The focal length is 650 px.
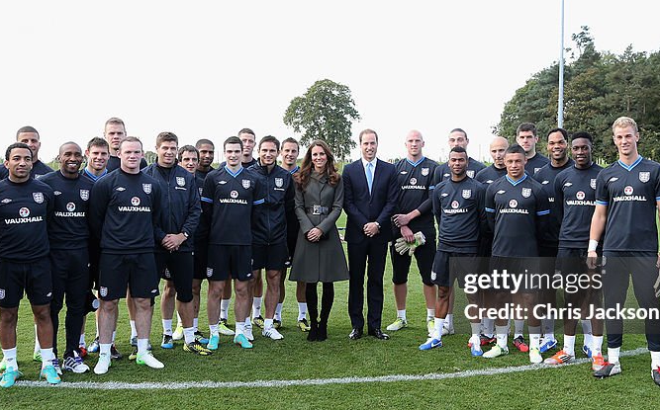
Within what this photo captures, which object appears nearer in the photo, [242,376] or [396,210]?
[242,376]

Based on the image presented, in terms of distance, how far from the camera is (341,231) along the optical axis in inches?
596

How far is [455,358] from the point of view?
564 centimetres

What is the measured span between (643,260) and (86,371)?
176 inches

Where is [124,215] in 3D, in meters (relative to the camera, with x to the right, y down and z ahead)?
(-1.65, 0.09, 5.27)

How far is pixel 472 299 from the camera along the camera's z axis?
5921mm

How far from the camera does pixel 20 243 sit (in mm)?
4903

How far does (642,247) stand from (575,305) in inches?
33.1

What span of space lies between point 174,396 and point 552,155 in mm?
3830

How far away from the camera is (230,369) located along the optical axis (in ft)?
17.7

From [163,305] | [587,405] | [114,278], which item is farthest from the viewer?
[163,305]

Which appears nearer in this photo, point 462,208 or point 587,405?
point 587,405

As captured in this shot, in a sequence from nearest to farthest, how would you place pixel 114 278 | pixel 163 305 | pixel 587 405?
1. pixel 587 405
2. pixel 114 278
3. pixel 163 305

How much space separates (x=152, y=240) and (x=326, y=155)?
192 centimetres

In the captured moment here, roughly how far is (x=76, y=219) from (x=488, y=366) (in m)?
3.57

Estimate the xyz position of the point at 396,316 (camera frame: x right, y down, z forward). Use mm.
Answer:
(761, 1279, 7421)

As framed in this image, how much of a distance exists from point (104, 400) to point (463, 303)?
3.76 metres

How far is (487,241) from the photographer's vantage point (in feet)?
19.9

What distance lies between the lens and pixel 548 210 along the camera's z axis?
571 cm

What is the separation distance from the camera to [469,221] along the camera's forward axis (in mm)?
5913

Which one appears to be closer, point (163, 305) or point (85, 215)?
point (85, 215)

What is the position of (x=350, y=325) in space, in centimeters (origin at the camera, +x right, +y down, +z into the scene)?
(23, 131, 704)

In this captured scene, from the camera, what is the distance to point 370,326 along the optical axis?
6.49 meters
